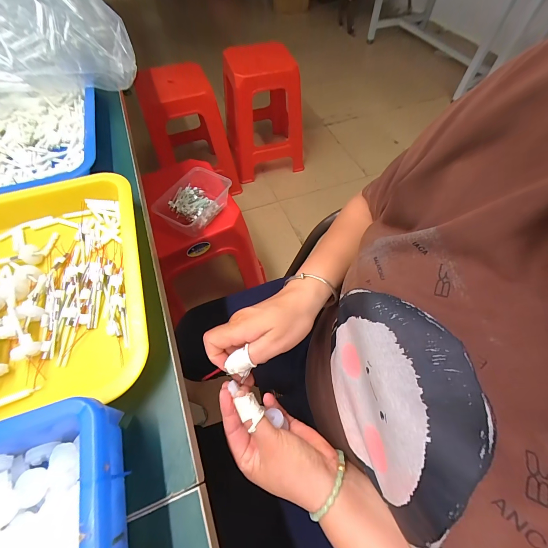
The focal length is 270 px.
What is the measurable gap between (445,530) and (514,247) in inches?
7.05

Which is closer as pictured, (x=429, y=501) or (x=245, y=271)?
(x=429, y=501)

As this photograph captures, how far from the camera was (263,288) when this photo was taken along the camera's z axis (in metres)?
0.560

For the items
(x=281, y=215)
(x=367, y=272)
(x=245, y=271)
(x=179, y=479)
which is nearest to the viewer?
(x=179, y=479)

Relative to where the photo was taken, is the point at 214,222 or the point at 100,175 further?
the point at 214,222

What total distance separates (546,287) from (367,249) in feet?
0.414

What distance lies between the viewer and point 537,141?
7.03 inches

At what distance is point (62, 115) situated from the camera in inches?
16.26

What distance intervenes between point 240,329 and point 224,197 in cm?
46.4

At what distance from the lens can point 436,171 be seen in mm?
220

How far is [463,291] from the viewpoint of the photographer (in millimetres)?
201

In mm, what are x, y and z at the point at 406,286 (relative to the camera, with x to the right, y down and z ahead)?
(109, 10, 225)

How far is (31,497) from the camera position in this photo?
177 millimetres

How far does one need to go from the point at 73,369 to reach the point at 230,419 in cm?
15.1

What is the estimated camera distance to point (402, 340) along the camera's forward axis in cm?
21.8

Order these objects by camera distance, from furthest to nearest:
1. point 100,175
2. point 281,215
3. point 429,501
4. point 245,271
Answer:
point 281,215, point 245,271, point 100,175, point 429,501

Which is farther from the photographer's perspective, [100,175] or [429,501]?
[100,175]

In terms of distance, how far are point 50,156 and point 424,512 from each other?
0.559 m

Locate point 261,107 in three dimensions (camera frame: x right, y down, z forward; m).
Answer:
(-0.058, -0.784, 1.283)

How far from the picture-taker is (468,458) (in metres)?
0.165

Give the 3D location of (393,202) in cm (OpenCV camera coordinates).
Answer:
(11.1, -6.7, 25.5)

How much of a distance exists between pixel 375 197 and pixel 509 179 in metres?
0.166

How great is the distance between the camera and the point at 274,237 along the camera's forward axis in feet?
3.976
